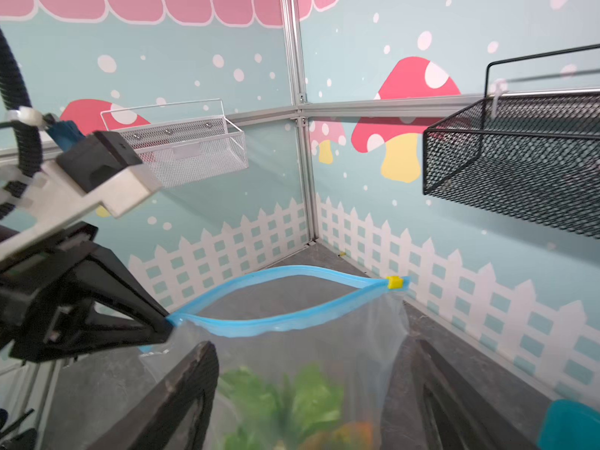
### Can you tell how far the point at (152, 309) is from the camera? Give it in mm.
208 millimetres

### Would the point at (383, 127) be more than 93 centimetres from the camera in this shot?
No

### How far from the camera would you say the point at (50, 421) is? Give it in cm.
49.5 centimetres

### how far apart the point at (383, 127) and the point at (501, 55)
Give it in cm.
24.4 centimetres

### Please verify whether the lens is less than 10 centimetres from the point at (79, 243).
No

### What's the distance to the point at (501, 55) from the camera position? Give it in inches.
13.6 inches

